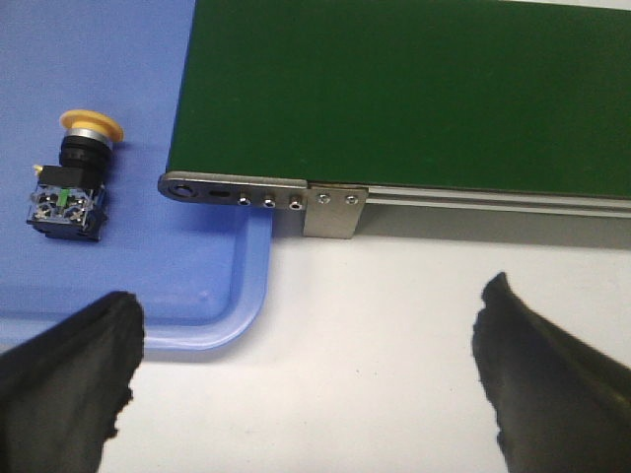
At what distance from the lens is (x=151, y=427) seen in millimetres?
271

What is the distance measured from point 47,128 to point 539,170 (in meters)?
0.323

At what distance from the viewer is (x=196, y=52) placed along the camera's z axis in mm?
294

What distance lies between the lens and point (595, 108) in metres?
0.297

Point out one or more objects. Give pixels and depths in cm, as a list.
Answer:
- white desk (375,326): 30.6 cm
- green conveyor belt (414,94): 29.2 cm
- blue tray (212,297): 30.3 cm
- button (74,176): 29.3 cm

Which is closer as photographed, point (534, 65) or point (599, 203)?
point (599, 203)

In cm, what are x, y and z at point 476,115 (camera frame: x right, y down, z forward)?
(9.5, -5.9, 28.9)

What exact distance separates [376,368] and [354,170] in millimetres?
122

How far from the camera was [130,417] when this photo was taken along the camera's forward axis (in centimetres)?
27.1

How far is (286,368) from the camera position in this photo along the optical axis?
29.1cm

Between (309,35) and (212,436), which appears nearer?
(212,436)

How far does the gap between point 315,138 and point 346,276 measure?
3.83 inches

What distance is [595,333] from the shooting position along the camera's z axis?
31.6 cm

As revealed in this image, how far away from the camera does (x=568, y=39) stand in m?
0.319

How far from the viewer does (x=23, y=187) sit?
321mm

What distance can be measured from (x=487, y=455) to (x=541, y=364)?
0.239m

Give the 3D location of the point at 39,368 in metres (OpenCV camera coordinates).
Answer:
(-0.039, 0.022, 0.070)
